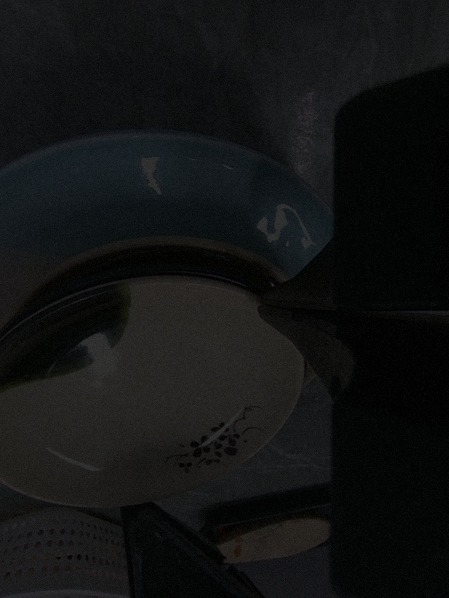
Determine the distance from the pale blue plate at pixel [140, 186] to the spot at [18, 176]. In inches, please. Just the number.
1.6
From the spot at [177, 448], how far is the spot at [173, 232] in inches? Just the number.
5.0
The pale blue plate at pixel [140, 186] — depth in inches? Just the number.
5.5
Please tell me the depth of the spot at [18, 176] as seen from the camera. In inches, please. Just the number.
4.9
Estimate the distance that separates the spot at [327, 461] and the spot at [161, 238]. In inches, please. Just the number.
17.0
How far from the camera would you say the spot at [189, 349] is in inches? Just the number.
6.8
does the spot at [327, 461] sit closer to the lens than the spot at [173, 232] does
no
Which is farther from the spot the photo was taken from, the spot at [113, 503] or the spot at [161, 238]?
spot at [113, 503]
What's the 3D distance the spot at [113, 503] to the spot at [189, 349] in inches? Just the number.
4.1
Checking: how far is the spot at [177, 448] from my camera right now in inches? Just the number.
8.3
